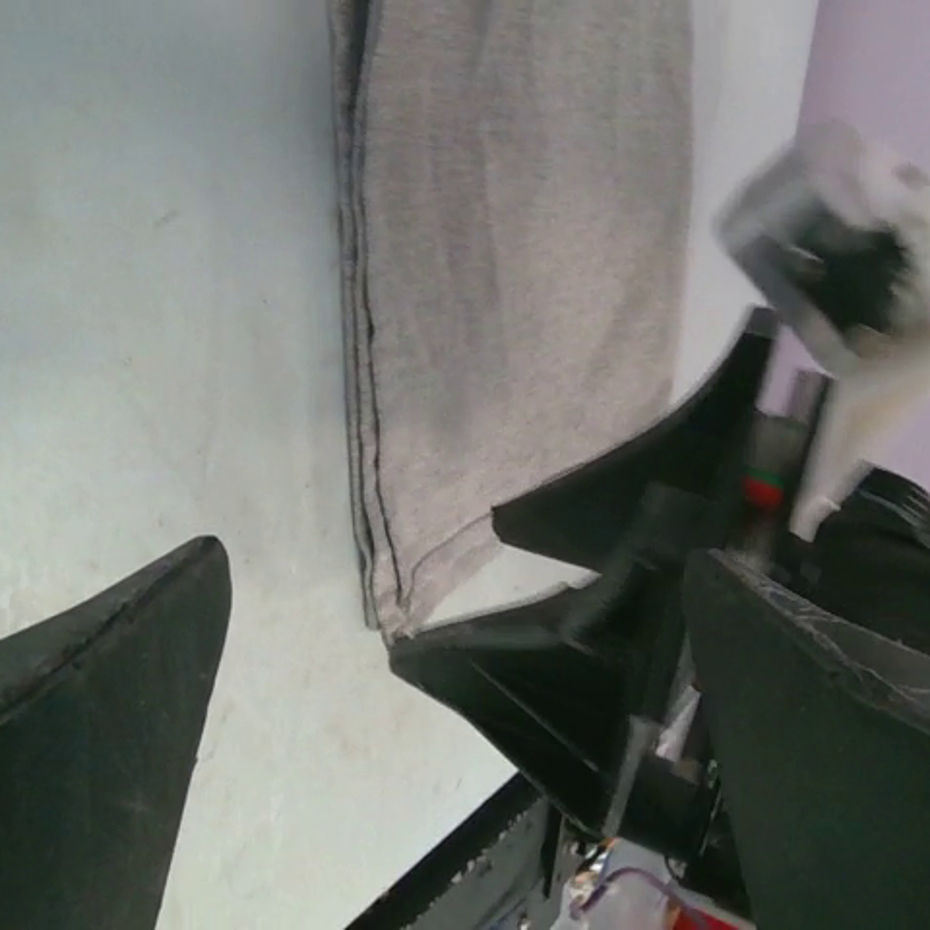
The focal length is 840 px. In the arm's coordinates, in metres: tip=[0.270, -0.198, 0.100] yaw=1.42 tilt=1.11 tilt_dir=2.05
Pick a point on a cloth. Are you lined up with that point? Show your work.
Cloth: at (512, 115)
Where the gripper would land if it went straight down: (116, 478)
Gap right in the image ≈ 0.184 m
Gap up in the image ≈ 0.090 m
Image right, in the arm's axes = (cos(yaw), sin(yaw)) = (cos(1.42), sin(1.42)) = (0.150, 0.989)
Image up, in the arm's axes = (-sin(yaw), cos(yaw)) = (-0.989, 0.150)
Move = gap right × image right + gap up × image up = 0.184 × (0.150, 0.989) + 0.090 × (-0.989, 0.150) = (-0.061, 0.195) m
Goal = tip + move = (0.270, -0.198) + (-0.061, 0.195) = (0.209, -0.003) m
Distance to move = √((-0.061)² + 0.195²) = 0.204 m
Lined up (within 0.02 m)? 0.204 ≥ 0.02, so no
